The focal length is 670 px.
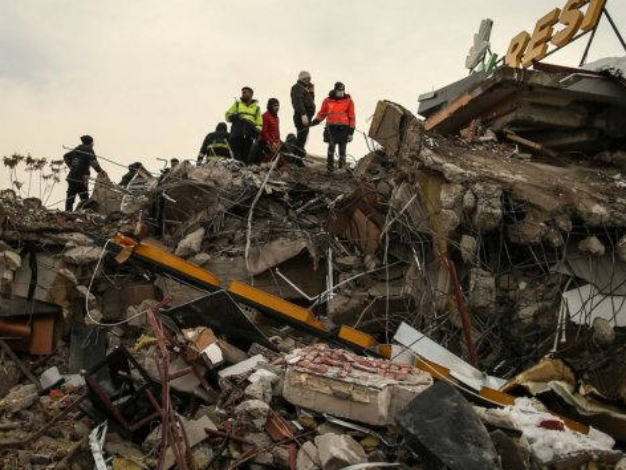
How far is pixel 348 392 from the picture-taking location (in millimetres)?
5259

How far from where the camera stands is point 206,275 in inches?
296

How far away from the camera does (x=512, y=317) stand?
7.48 metres

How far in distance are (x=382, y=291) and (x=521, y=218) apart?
195 centimetres

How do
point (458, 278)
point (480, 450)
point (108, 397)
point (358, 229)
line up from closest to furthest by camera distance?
1. point (480, 450)
2. point (108, 397)
3. point (458, 278)
4. point (358, 229)

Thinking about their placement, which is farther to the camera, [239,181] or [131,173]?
[131,173]

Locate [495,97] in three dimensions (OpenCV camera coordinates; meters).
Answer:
(2.55, -1.93, 9.63)

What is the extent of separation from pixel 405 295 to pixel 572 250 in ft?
6.37

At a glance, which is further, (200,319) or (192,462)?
(200,319)

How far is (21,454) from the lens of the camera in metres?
5.51

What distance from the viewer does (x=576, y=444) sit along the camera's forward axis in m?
5.22

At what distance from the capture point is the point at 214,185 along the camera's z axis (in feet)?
32.3

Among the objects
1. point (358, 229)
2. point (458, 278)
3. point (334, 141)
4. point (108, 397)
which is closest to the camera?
point (108, 397)

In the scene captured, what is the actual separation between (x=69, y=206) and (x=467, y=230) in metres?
7.43

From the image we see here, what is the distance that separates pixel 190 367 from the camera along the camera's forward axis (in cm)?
595

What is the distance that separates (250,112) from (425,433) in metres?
7.86

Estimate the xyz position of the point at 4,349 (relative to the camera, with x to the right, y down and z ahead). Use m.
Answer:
(-4.25, 1.58, 9.01)

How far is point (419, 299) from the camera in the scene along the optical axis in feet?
26.4

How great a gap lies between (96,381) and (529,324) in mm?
4555

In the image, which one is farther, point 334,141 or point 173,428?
point 334,141

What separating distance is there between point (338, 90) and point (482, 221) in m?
4.30

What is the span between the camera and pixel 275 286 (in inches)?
355

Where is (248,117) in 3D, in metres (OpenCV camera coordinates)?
(-1.09, -1.99, 11.33)
